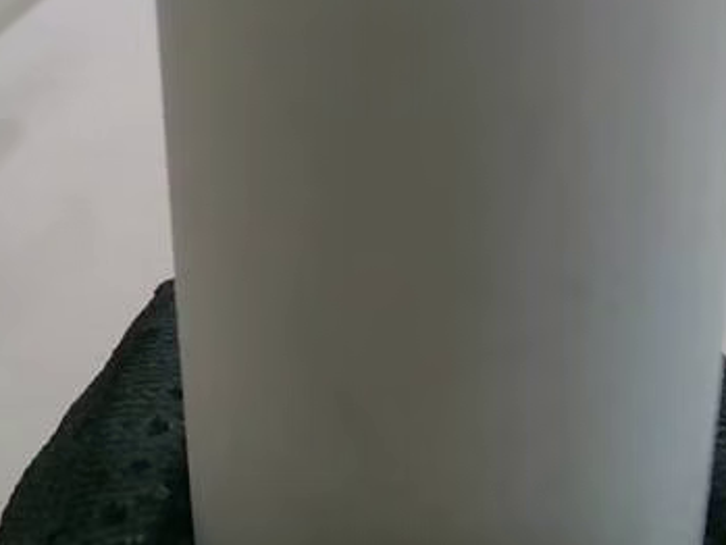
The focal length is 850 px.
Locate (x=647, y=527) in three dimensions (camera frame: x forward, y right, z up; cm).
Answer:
(5.9, 1.9, -1.7)

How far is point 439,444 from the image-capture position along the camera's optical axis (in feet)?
0.181

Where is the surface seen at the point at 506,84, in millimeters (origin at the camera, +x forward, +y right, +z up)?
(53, 9, 12)

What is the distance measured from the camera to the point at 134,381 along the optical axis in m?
0.071

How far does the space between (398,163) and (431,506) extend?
0.022 metres

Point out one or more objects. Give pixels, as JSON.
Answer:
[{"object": "leg", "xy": [456, 200]}]

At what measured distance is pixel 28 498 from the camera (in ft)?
0.208

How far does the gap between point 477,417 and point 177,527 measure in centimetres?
2.3

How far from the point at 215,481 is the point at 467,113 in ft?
0.100

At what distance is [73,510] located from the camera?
0.061m

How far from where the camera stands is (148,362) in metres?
0.073

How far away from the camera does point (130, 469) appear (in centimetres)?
6.4

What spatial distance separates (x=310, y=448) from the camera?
56 millimetres

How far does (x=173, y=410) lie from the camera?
68 millimetres
